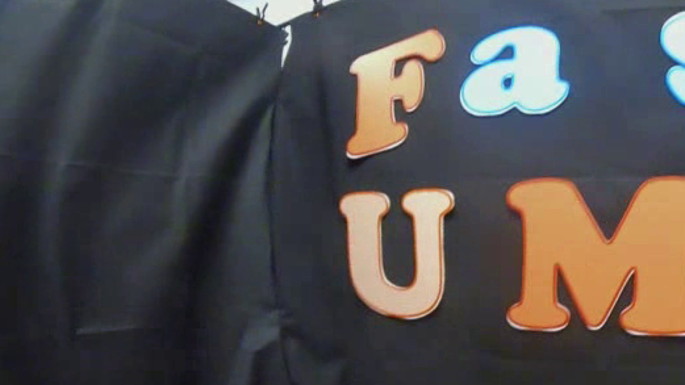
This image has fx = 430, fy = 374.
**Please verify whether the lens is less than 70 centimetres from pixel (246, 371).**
no

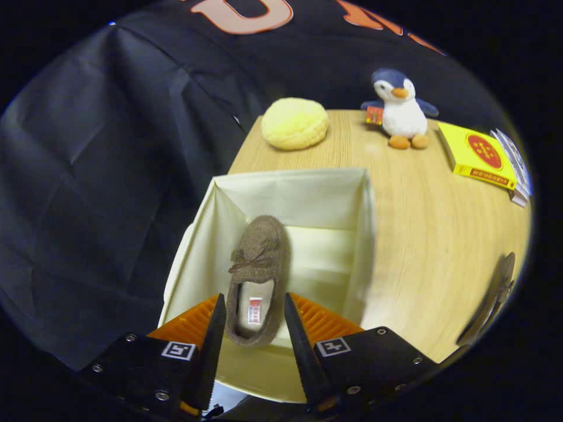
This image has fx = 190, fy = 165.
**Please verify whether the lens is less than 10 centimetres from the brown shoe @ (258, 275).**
no

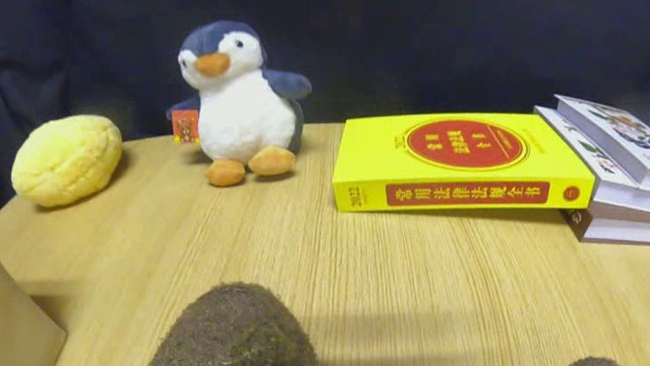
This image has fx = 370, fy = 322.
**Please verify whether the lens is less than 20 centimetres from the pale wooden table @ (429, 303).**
no

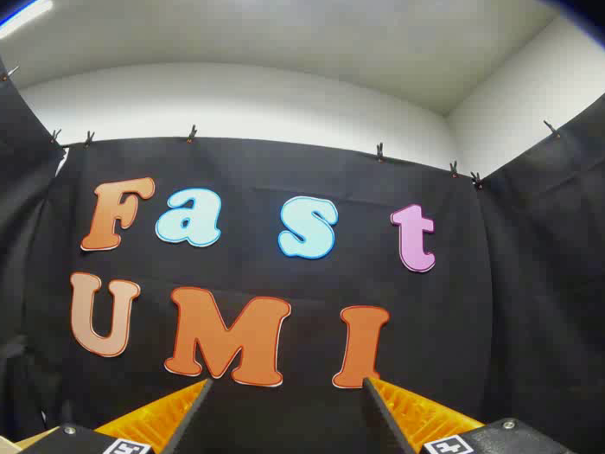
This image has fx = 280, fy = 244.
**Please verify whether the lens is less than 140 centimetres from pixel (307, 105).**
no

